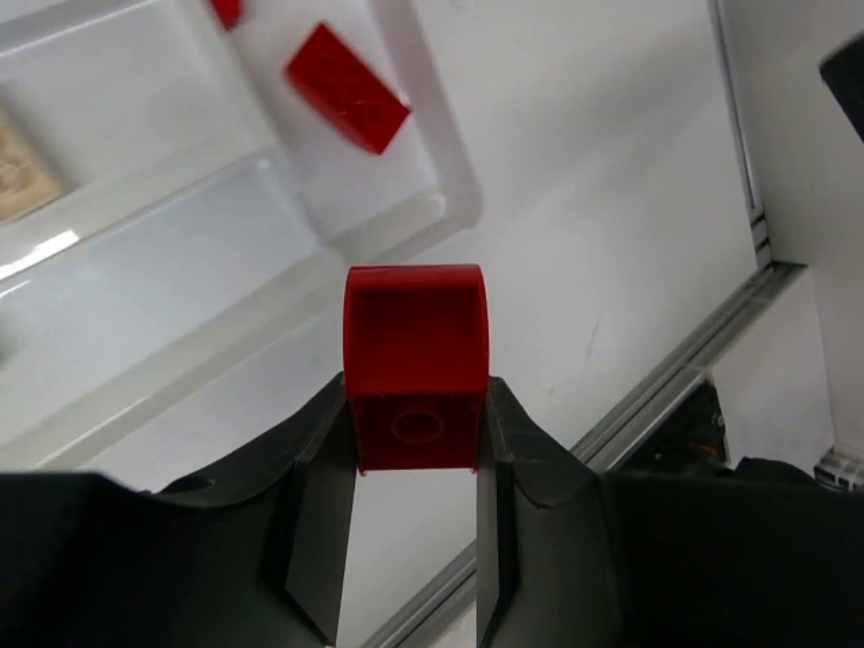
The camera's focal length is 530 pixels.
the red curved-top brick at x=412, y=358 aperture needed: 3 cm
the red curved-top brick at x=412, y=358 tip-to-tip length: 5 cm
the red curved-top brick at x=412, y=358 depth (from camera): 13 cm
